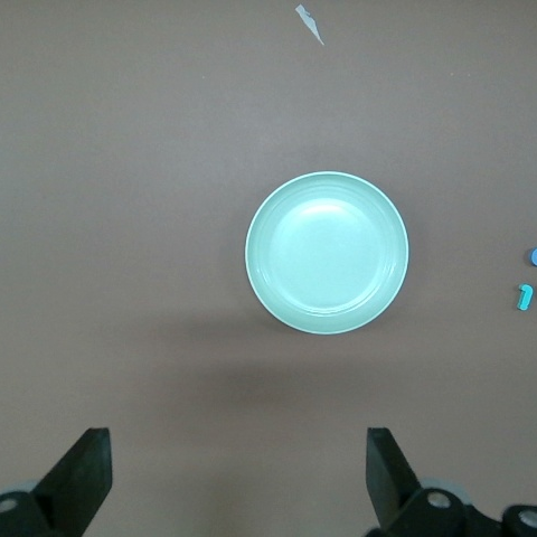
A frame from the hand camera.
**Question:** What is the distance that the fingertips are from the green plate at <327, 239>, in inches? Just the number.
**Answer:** 15.6

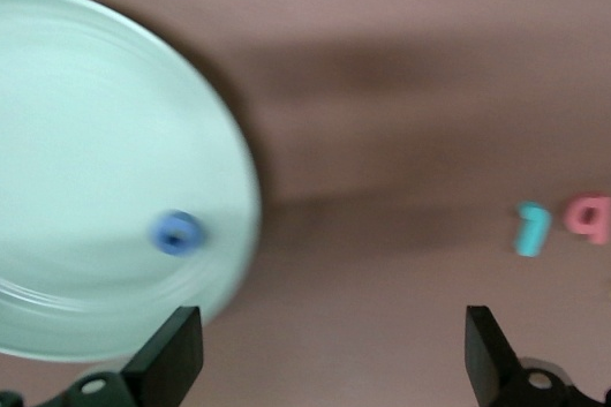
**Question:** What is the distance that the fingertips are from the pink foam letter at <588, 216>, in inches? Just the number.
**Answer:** 6.9

